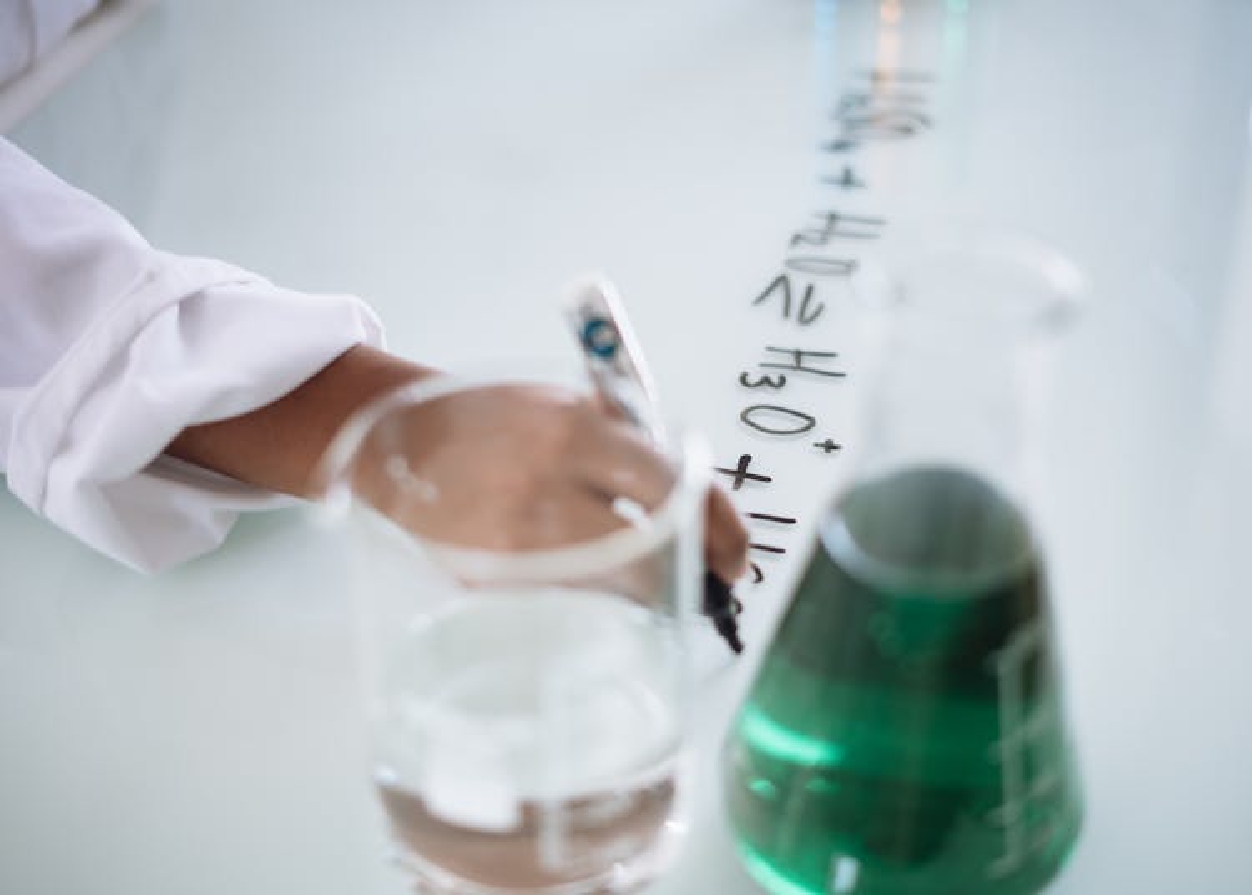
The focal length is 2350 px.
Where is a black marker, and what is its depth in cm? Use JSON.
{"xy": [633, 401], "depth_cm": 53.1}
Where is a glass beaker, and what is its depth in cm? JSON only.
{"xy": [519, 648], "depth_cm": 48.9}
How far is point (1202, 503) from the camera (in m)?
0.652
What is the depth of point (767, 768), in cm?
50.7
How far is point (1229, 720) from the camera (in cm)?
57.4
